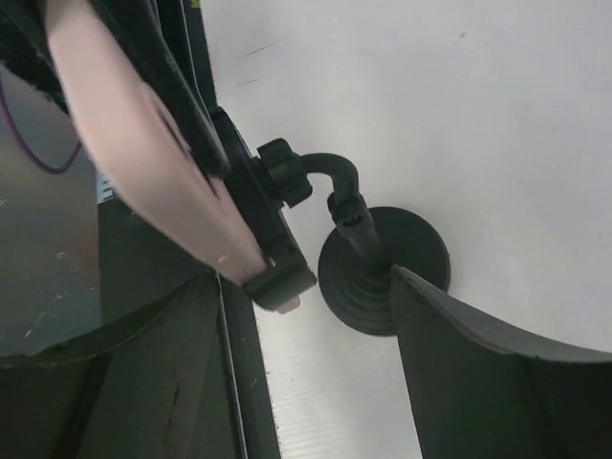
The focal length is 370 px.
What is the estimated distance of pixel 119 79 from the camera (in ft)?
0.238

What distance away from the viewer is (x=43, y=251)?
1.412 ft

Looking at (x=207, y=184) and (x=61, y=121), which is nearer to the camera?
(x=207, y=184)

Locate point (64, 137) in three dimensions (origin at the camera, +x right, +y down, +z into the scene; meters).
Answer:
(-0.315, -0.127, 0.480)

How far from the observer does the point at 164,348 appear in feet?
0.313

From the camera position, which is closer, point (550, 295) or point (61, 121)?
point (550, 295)

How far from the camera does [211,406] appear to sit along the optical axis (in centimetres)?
32.9

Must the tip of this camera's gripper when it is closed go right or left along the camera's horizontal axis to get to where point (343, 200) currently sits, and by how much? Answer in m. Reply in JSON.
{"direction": "right", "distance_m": 0.020}

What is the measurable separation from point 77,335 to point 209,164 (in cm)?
37.5

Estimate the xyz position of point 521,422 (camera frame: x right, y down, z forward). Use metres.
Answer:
(0.036, 0.031, 0.061)

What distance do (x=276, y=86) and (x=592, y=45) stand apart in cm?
30.4

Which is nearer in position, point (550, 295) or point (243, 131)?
point (550, 295)

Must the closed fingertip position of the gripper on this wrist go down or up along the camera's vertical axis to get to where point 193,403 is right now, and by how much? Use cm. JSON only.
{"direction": "down", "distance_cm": 3.6}

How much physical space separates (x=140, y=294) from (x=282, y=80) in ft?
0.903

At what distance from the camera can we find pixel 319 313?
331mm

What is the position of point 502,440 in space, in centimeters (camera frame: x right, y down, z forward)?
(3.6, 3.8, 6.9)

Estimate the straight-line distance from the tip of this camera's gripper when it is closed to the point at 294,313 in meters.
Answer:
0.196

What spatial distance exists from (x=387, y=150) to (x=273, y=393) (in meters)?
0.246

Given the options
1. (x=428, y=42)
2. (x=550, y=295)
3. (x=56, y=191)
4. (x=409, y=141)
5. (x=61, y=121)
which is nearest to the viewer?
(x=550, y=295)

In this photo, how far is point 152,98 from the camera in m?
0.081

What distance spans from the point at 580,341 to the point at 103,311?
0.429 meters

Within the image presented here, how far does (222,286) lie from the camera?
0.364 metres

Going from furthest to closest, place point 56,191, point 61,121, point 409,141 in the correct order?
1. point 61,121
2. point 56,191
3. point 409,141

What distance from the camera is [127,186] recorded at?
0.070m

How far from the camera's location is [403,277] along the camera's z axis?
133 millimetres

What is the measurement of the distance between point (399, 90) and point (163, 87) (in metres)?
0.335

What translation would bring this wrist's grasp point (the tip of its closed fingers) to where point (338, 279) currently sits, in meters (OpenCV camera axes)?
(0.029, 0.022, 0.179)
